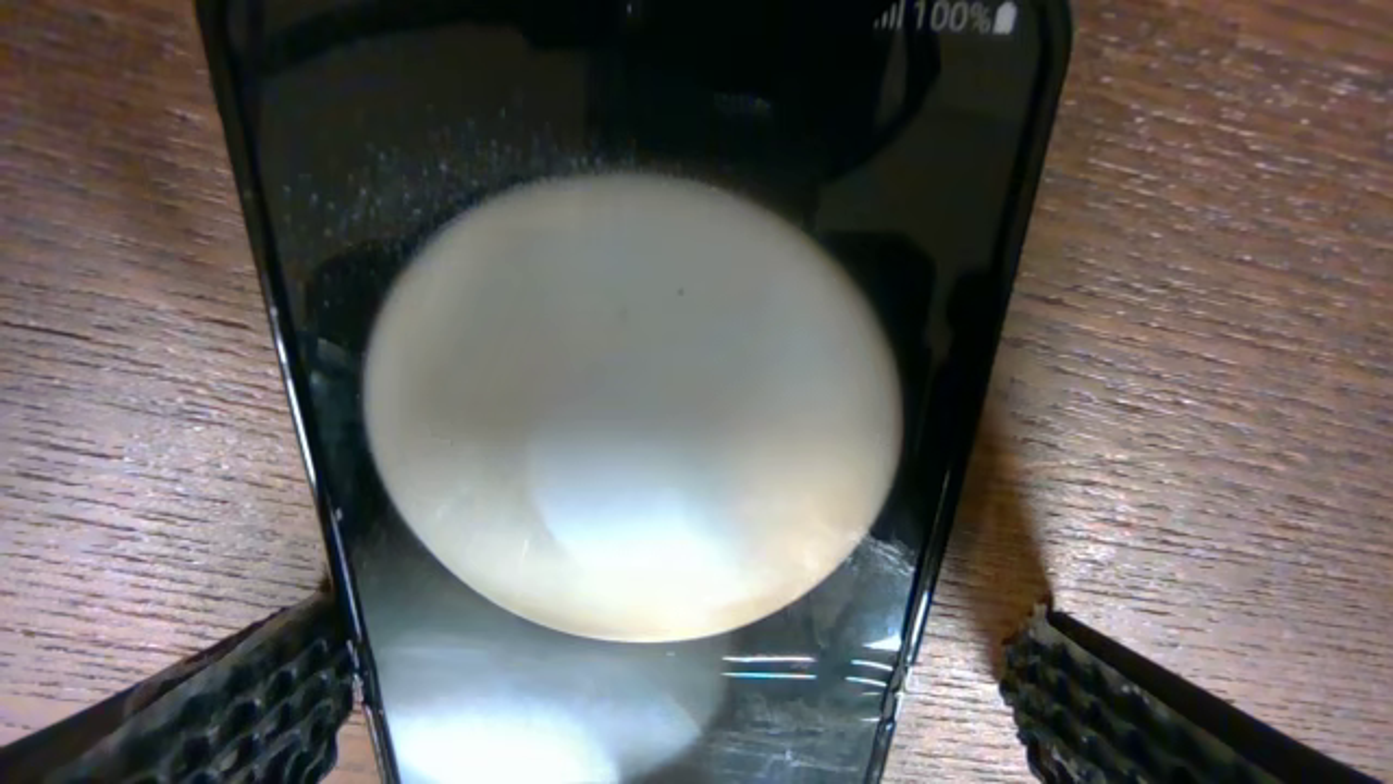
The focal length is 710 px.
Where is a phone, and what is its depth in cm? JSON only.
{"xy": [854, 109], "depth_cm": 6.6}
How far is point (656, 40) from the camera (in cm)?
6.4
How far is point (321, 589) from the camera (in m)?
0.094
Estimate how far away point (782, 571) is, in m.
0.086
